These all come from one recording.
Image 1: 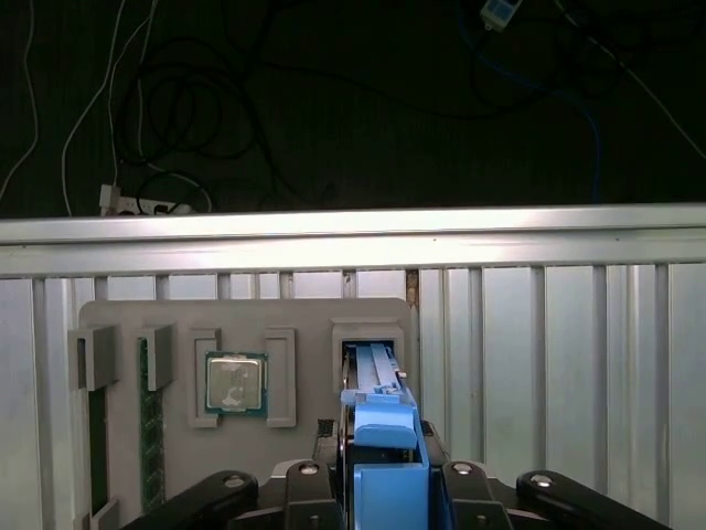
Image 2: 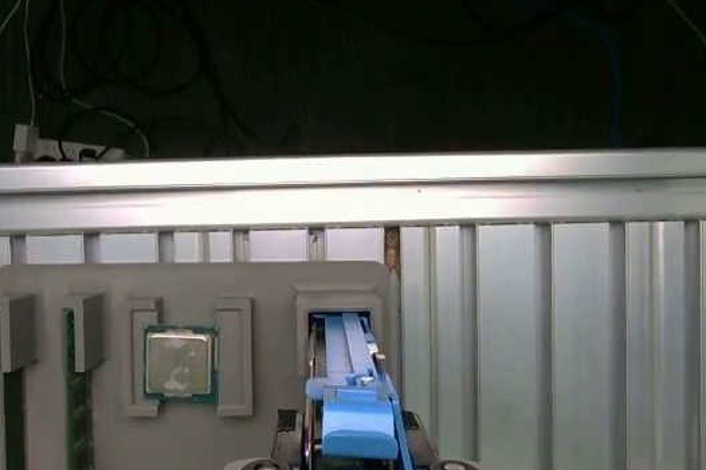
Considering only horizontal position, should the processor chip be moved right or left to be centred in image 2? right
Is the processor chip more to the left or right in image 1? left
